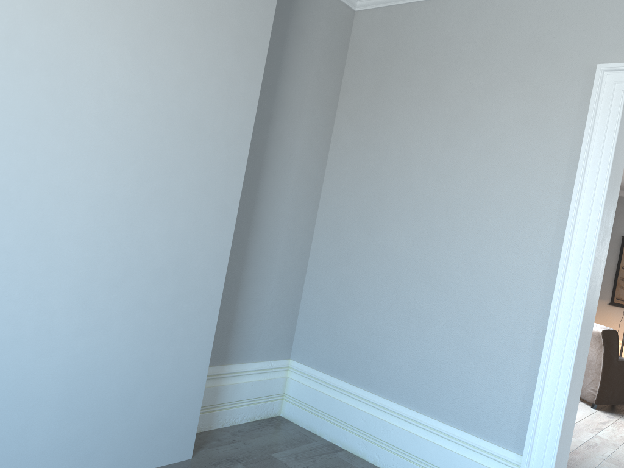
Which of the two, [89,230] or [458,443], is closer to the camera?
[89,230]

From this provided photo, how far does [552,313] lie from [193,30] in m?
2.03

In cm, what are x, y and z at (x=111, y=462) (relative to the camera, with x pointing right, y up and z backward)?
(-86, -100, -232)

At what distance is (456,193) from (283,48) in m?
1.27

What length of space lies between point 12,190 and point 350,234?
1939 millimetres

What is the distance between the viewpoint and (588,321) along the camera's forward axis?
2501 mm

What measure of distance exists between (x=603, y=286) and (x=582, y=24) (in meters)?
7.43

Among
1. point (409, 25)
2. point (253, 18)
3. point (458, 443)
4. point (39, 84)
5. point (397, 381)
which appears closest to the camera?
point (39, 84)

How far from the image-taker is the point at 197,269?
2508 mm

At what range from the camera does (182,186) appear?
2380 mm

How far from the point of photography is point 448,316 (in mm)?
2844

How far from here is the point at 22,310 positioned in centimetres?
195

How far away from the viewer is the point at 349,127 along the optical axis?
11.2 feet

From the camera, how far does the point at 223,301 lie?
119 inches

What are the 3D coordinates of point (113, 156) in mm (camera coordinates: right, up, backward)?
(-779, 289, -2122)

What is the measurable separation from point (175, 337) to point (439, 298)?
1379 millimetres

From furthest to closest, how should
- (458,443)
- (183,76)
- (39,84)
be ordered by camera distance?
1. (458,443)
2. (183,76)
3. (39,84)

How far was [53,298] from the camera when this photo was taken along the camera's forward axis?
203 centimetres

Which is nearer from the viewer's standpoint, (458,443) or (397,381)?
(458,443)

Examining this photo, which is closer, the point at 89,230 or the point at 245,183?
the point at 89,230

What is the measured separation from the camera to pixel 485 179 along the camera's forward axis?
110 inches

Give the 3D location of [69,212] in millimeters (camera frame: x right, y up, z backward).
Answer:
(-908, 66, -2026)

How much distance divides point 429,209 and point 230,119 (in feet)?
3.94
